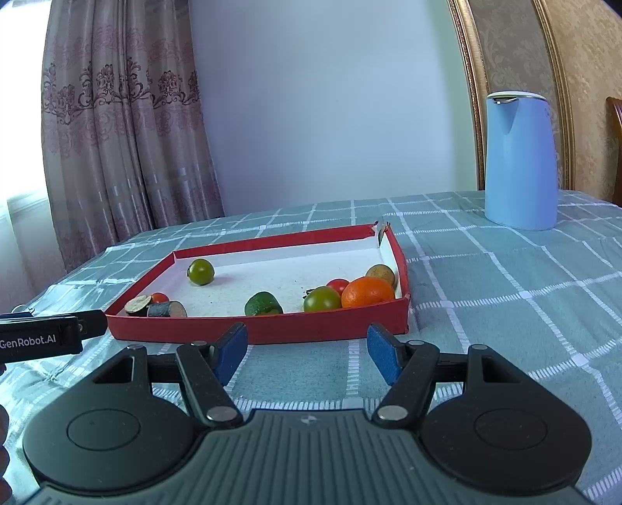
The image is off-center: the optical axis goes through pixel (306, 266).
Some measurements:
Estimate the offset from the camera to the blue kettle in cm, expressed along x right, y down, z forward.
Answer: (34.5, -15.9, 35.4)
